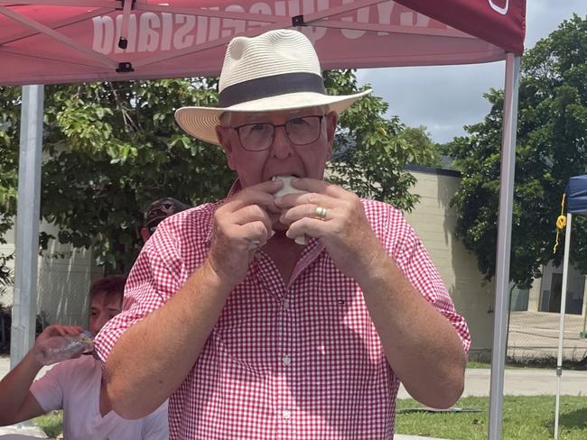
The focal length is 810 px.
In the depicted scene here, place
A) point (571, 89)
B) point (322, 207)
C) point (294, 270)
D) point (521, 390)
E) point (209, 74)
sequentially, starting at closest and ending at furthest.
point (322, 207) < point (294, 270) < point (209, 74) < point (521, 390) < point (571, 89)

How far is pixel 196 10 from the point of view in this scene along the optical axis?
3455 millimetres

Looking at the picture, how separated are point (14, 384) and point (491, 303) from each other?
17.2 m

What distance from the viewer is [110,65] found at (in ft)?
12.2

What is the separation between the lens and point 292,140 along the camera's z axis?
149cm

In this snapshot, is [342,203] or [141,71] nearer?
[342,203]

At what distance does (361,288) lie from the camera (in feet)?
4.38

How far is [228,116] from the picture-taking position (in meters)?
1.58

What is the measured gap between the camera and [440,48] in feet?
10.6

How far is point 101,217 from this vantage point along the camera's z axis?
390 inches

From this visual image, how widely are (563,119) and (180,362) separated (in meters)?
18.2

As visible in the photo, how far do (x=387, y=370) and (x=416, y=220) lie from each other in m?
16.4

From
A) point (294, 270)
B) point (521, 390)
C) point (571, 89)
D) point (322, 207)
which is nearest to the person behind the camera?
point (322, 207)

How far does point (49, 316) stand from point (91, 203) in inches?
250

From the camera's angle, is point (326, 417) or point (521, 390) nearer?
point (326, 417)

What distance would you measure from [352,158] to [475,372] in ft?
16.6

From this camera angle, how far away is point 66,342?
2.63 meters

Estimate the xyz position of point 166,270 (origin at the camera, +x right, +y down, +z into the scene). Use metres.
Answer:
(-0.24, 0.09, 1.54)

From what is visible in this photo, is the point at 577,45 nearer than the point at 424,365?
No

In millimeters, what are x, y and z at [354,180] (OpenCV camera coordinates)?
(904, -583, 12078)

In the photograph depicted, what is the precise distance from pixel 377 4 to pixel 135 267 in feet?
6.62

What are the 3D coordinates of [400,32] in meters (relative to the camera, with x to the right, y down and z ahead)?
(0.43, -0.75, 3.24)

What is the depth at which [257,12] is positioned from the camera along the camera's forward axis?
136 inches
